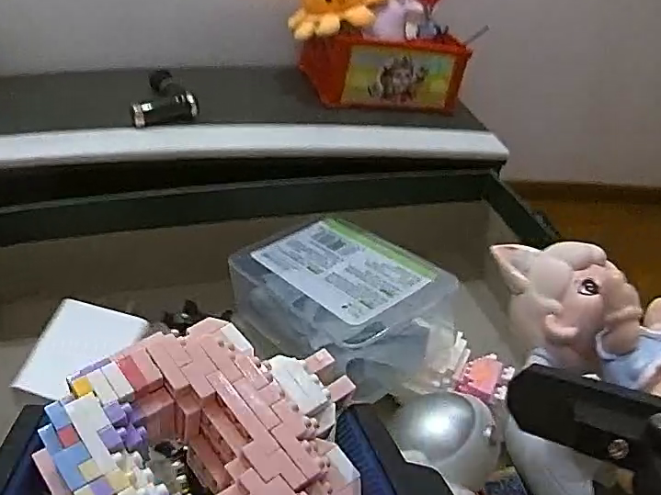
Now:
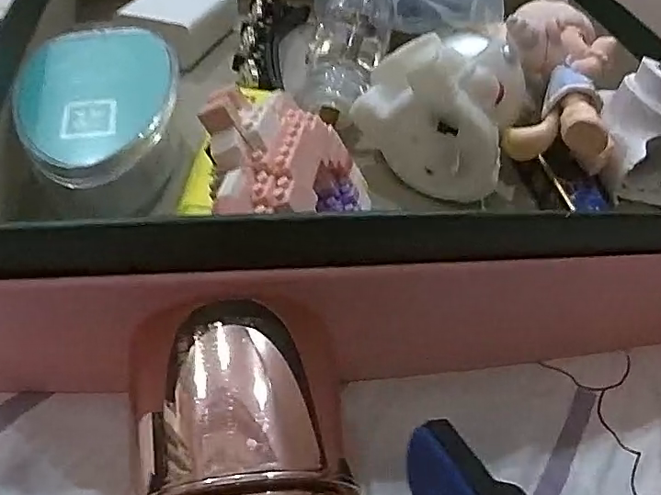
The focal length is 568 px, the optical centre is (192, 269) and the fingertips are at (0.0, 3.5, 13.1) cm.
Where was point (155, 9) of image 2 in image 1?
[55, 371]
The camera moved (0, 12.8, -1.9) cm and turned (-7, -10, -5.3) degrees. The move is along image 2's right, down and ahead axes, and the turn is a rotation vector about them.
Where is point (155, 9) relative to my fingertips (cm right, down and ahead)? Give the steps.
In image 1: (55, 371)
Lens distortion: too large to triangulate
Estimated depth: about 23.4 cm
Right of the camera: about -1.6 cm
Down from the camera: about -11.6 cm
From the fingertips = (right, down, depth) - fingertips = (-1.6, -11.6, 23.4) - (0.0, 3.5, 13.1) = (-1.6, -15.1, 10.3) cm
If I closed now, would that point be between the fingertips? no
